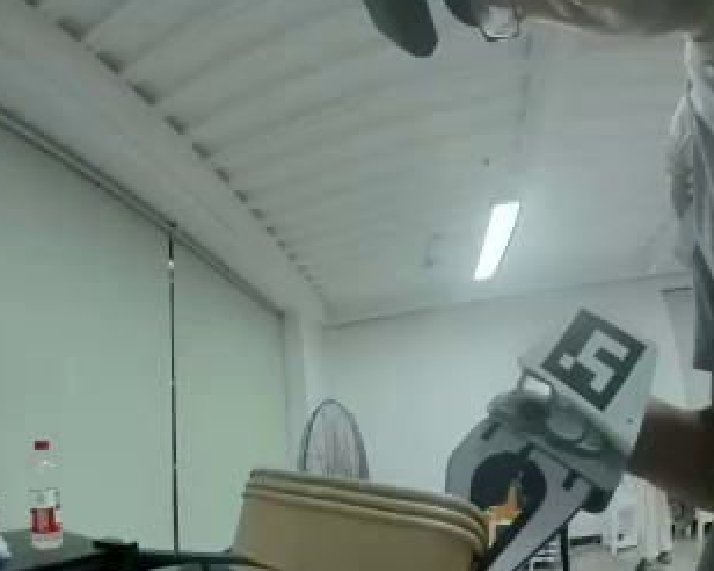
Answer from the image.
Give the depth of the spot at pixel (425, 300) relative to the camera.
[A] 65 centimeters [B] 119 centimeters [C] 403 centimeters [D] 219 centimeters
[C] 403 centimeters
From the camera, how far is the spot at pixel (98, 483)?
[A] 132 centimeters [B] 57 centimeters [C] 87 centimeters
[C] 87 centimeters
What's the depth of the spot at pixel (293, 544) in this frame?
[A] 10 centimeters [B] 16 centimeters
[B] 16 centimeters
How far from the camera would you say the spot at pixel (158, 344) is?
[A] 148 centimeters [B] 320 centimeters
[A] 148 centimeters
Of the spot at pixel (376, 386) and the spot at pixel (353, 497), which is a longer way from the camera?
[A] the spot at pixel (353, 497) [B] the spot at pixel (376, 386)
[B] the spot at pixel (376, 386)
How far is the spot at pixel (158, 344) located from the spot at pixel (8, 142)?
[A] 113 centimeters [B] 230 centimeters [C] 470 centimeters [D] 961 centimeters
[A] 113 centimeters
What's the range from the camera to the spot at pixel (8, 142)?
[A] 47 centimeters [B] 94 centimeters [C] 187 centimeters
[B] 94 centimeters
